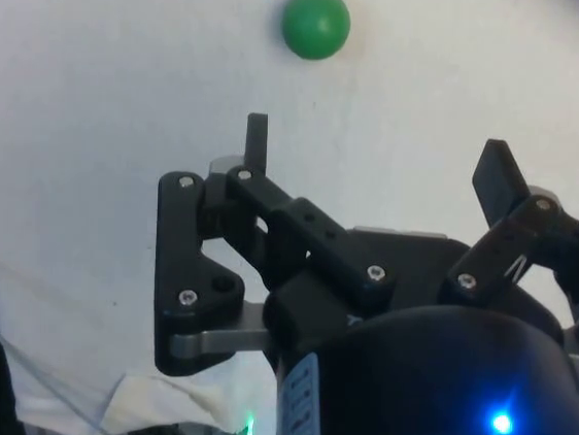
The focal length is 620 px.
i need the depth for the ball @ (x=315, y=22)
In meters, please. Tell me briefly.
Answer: Depth: 0.382 m.
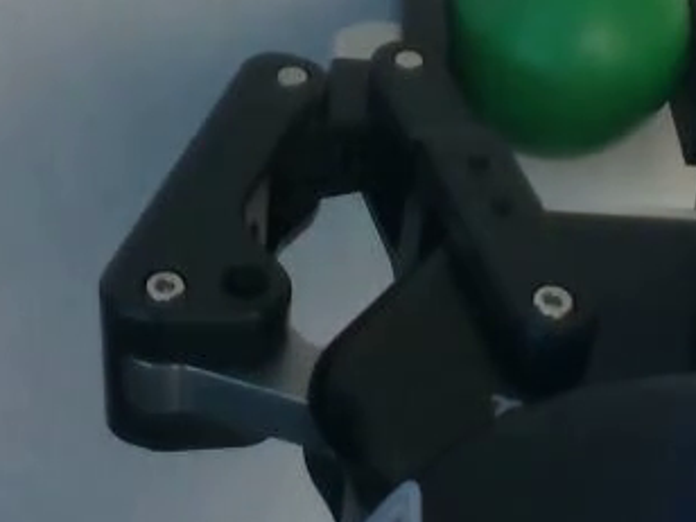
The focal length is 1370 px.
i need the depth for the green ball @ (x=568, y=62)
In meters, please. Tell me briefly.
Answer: Depth: 0.212 m.
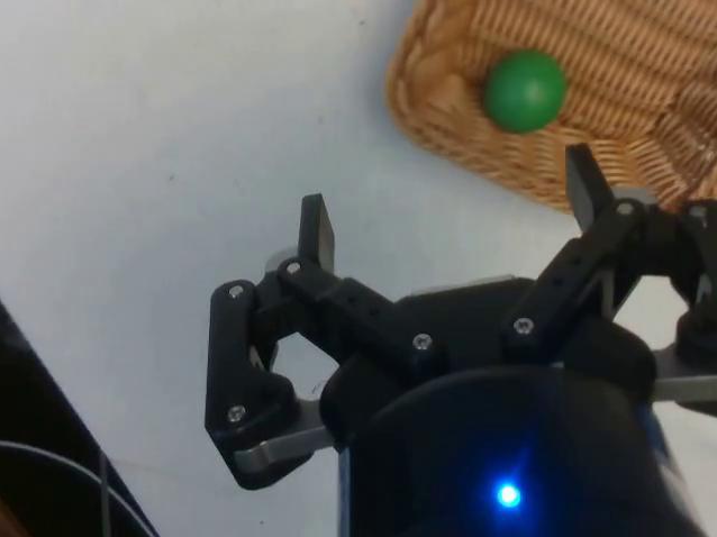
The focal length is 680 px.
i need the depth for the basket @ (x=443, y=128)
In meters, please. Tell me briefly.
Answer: Depth: 0.368 m.
